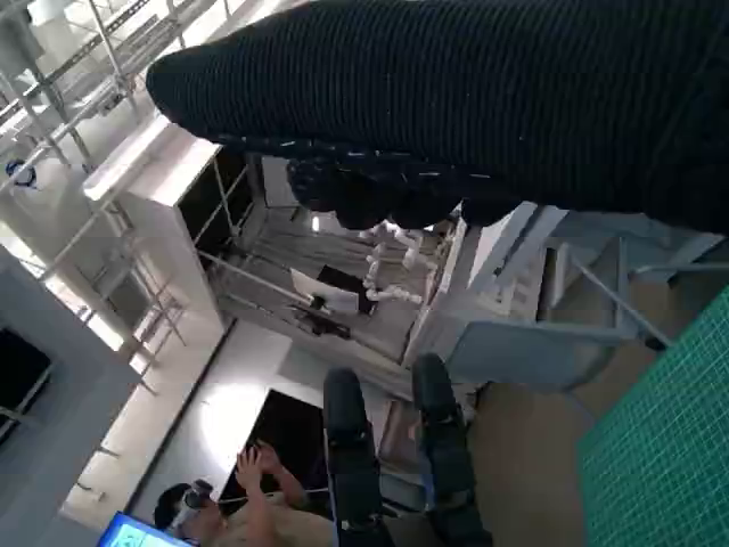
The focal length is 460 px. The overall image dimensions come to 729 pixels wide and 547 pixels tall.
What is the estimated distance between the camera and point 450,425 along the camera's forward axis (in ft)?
0.563

